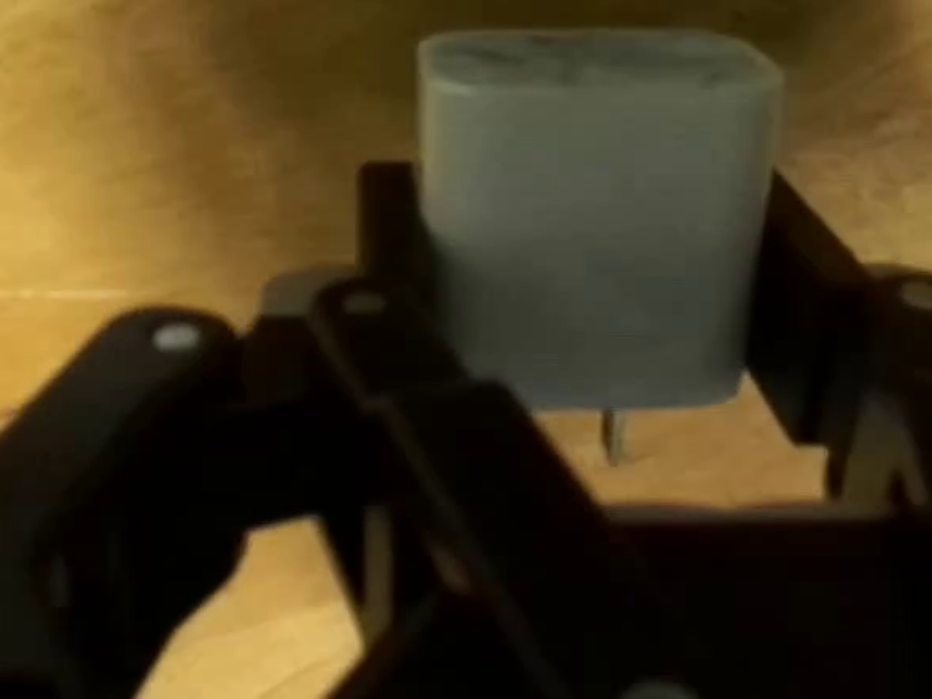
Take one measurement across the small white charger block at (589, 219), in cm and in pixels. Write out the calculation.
True span ≈ 4.1 cm
Endpoints: (425, 221), (762, 217)
Span in pixels = √((762 − 425)² + (221 − 217)²) = 337 px
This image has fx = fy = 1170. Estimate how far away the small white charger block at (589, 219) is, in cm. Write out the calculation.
Distance from the camera = focal length × true span ÷ span in pixels = 1170 × 4.1 ÷ 337 = 14.2 cm
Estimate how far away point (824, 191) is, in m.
0.221
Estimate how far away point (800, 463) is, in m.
0.253
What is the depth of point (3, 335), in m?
0.241
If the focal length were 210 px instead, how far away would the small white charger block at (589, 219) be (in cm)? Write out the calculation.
Distance from the camera = focal length × true span ÷ span in pixels = 210 × 4.1 ÷ 337 = 2.6 cm
